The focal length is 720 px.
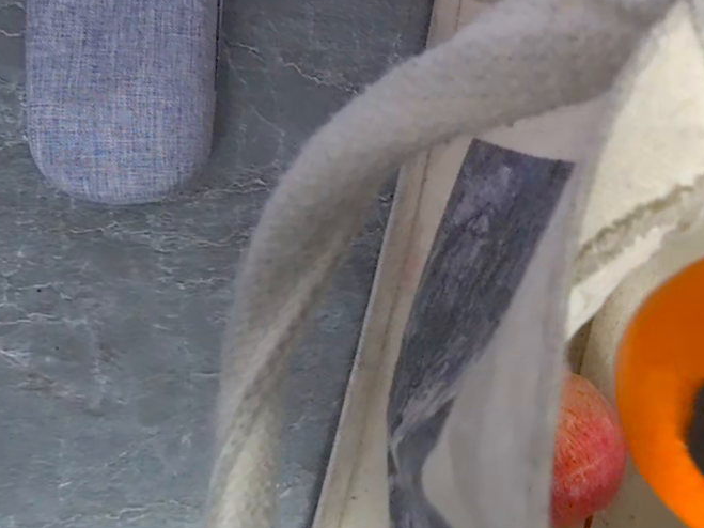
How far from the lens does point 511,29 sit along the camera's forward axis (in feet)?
0.281

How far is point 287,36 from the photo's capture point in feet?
1.074

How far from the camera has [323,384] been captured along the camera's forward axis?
0.327 meters

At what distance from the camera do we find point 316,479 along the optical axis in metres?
0.327

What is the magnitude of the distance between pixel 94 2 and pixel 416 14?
13.4cm

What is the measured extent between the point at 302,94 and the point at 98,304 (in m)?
0.114

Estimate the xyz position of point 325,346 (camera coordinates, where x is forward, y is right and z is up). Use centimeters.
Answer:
(32.7, -0.8, -3.3)

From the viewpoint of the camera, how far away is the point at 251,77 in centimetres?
32.4

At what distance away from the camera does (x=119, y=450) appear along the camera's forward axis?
315 mm

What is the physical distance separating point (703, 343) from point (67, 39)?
0.793 ft

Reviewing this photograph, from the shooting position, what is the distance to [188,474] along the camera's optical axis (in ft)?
1.046

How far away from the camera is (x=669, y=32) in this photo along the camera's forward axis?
0.071 meters

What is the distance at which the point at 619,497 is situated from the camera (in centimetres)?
31.4

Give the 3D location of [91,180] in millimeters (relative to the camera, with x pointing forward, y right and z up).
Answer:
(287, -90, 29)

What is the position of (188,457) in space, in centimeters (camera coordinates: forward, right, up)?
(31.9, -6.1, -7.2)

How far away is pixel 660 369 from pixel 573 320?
0.211ft
